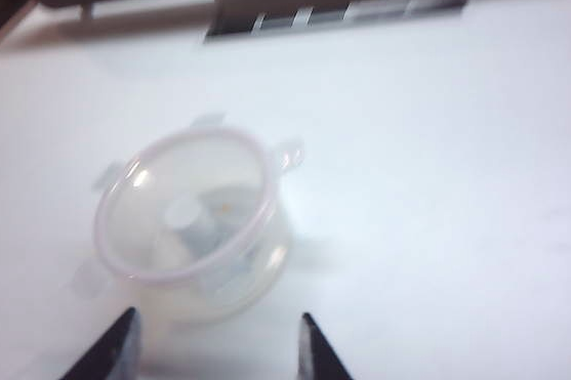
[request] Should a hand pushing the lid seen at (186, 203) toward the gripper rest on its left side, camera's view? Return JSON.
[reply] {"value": "yes"}
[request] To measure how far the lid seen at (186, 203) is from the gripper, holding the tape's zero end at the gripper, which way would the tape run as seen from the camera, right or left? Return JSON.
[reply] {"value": "left"}
